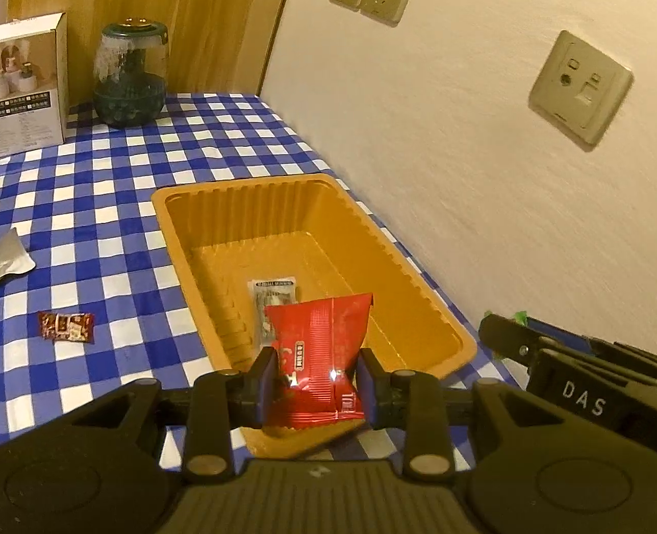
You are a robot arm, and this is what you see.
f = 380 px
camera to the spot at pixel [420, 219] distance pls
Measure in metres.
0.469 m

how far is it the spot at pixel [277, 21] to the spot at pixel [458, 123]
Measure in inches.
18.1 in

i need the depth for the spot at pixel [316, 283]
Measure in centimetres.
40.6 cm

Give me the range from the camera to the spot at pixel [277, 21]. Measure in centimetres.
62.3 cm

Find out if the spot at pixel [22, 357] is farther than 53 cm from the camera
nope

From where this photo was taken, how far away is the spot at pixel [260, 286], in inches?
13.8 in

